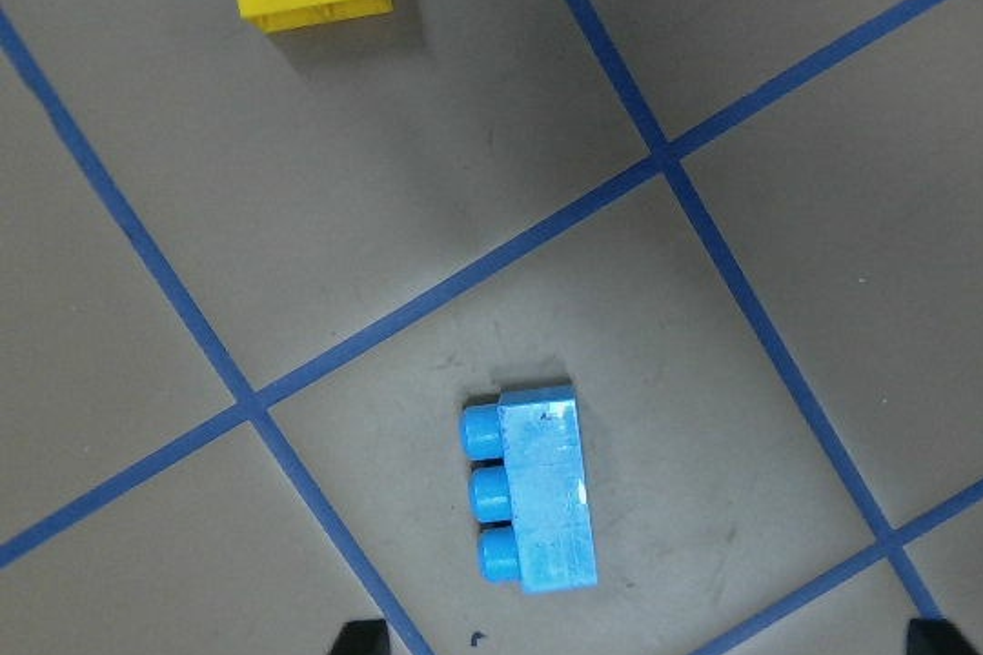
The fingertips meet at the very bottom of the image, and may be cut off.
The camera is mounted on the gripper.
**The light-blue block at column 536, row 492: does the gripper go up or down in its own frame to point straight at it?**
down

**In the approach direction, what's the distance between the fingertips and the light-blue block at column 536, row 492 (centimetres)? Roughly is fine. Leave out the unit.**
23

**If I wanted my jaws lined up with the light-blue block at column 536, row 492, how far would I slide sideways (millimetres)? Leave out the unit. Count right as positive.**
-36

